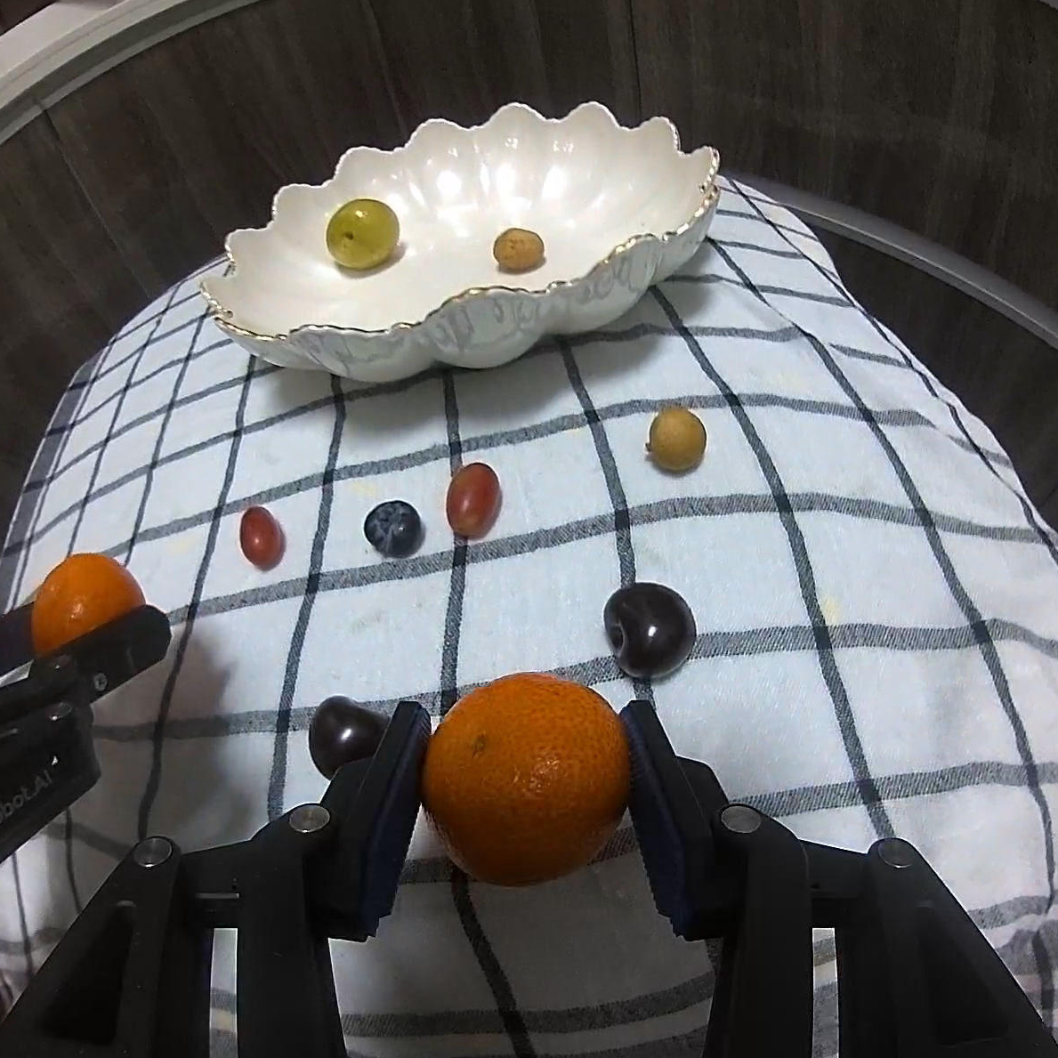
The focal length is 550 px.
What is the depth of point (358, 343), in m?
0.19
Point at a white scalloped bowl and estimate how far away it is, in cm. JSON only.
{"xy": [621, 208], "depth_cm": 28.5}
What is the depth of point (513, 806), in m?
0.09
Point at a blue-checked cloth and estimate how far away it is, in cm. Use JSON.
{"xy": [883, 674], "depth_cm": 14.7}
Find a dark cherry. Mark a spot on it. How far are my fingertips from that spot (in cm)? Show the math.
Where the fingertips would meet: pixel (527, 717), depth ≈ 12.9 cm
Dark cherry: pixel (650, 626), depth ≈ 15.1 cm
Ahead = object depth - fingertip depth = 15.1 - 12.9 = 2.2 cm
Right of the fingertips ≈ 3.5 cm
Down from the fingertips ≈ -2.0 cm
Distance = sqrt(ahead^2 + right^2 + down^2) = sqrt(2.2^2 + 3.5^2 + (-2.0)^2) = 4.6 cm
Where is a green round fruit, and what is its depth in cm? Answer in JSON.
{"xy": [364, 232], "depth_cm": 28.1}
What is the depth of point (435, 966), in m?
0.13
